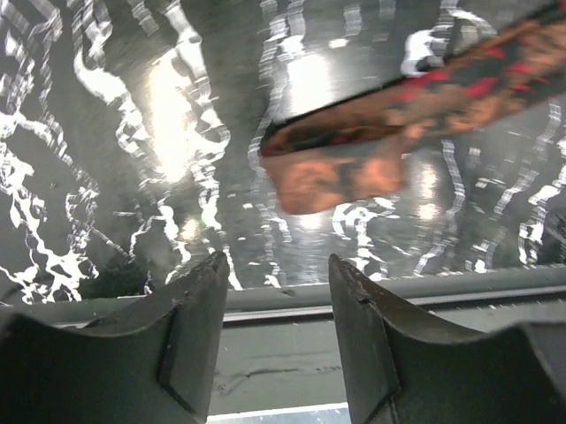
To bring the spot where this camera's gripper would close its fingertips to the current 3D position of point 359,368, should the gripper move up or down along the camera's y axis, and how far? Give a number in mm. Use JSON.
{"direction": "down", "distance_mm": 24}

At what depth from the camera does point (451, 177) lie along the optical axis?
0.28 metres

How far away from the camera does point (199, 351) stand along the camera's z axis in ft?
0.32

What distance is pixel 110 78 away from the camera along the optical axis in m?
0.22

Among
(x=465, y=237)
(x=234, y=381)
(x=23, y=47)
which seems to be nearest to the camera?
(x=23, y=47)

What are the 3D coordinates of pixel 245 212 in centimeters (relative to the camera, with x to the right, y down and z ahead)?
(-3.1, -0.2, 27.5)

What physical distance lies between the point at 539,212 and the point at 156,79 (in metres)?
0.33

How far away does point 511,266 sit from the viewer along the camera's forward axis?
324 mm

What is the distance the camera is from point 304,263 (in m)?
0.30

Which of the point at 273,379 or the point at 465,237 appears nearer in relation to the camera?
the point at 465,237

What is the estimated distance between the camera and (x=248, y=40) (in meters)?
0.22

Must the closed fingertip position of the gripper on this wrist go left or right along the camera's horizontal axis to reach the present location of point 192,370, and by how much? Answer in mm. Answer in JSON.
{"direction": "left", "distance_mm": 22}

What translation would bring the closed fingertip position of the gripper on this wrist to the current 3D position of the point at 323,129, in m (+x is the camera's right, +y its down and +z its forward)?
(0.029, -0.079, 0.090)

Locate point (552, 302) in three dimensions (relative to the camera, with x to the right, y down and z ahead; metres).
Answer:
(0.273, 0.089, 0.347)

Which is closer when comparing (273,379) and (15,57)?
(15,57)

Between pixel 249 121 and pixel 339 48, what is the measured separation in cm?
7.7

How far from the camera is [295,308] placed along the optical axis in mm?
324

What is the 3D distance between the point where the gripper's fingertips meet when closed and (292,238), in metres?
0.14

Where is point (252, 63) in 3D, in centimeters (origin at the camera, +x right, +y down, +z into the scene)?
(-2.1, -10.1, 22.8)

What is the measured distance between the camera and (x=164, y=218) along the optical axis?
0.890ft

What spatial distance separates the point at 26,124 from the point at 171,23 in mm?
121

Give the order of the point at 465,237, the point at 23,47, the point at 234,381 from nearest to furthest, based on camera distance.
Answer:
the point at 23,47 < the point at 465,237 < the point at 234,381

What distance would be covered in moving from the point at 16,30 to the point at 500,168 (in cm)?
35.4

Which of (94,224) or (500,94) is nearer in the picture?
(500,94)

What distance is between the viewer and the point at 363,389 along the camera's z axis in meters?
0.09

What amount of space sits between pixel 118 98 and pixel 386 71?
18.4cm

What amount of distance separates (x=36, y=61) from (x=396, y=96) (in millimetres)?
234
